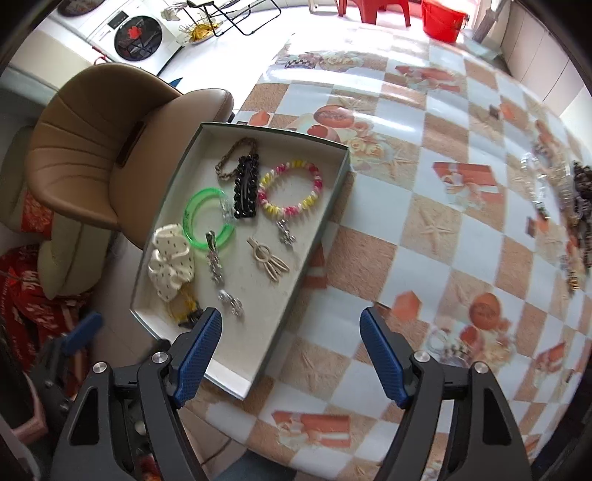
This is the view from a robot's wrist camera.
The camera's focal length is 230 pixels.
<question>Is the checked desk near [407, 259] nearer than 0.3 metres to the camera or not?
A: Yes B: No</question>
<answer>A</answer>
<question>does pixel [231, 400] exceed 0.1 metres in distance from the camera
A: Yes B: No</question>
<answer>A</answer>
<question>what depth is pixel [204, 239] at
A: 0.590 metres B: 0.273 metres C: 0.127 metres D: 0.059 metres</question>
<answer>B</answer>
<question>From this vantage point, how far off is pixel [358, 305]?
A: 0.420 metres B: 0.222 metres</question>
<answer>B</answer>
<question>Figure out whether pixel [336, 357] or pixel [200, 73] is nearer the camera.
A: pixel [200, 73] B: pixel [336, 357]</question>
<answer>B</answer>
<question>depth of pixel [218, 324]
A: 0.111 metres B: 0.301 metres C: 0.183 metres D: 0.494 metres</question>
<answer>A</answer>
